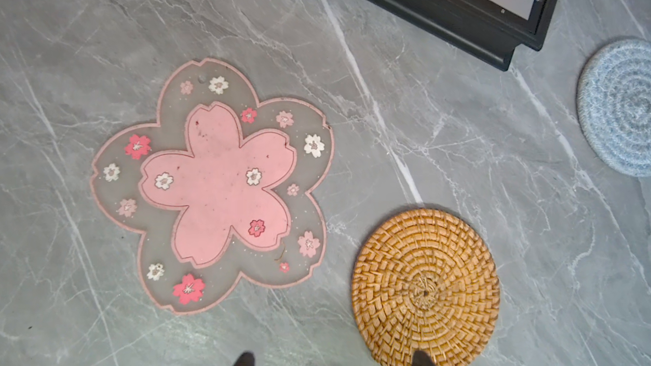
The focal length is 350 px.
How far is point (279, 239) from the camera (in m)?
0.234
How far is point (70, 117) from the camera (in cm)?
22.3
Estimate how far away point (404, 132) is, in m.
0.256
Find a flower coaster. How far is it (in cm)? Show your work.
Position in the image: (206, 180)
Endpoints: (167, 81), (281, 287)
Apparent size = sqrt((281 - 167)**2 + (287 - 81)**2) = 235 px
True size ~ 14.9 cm
Depth = focal length * true size / apparent size = 350 * 14.9 / 235 = 22.2 cm
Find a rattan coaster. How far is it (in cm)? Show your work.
Position in the image: (427, 294)
Endpoints: (352, 296), (498, 287)
Apparent size = sqrt((498 - 352)**2 + (296 - 287)**2) = 146 px
True size ~ 10.7 cm
Depth = focal length * true size / apparent size = 350 * 10.7 / 146 = 25.7 cm
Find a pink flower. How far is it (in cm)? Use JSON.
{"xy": [188, 290], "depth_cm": 22.1}
